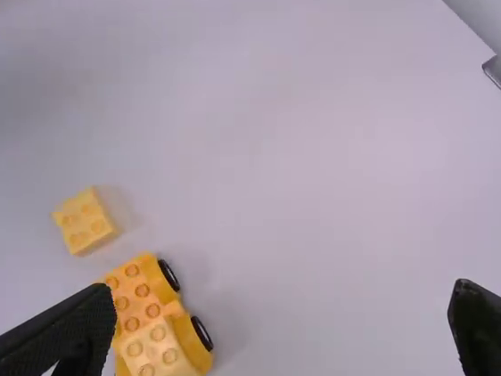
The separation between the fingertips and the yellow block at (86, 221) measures 218 millimetres.
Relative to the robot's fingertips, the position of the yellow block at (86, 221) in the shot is higher.
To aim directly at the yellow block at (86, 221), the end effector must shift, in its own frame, down.
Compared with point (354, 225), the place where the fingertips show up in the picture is lower.
